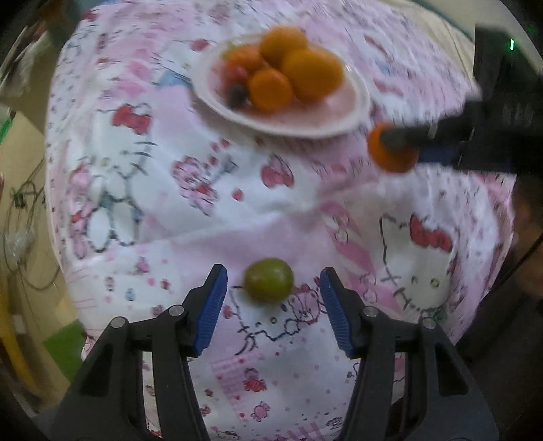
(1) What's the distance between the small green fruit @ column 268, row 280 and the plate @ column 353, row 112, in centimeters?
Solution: Around 18.4 cm
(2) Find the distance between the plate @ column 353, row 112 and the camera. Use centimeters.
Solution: Around 18.8 cm
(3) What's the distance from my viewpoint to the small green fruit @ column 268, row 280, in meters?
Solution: Around 0.123 m
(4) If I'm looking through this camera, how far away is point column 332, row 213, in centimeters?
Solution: Around 16.9 cm
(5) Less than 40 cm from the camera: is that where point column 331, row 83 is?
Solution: Yes
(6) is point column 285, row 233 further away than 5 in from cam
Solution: Yes
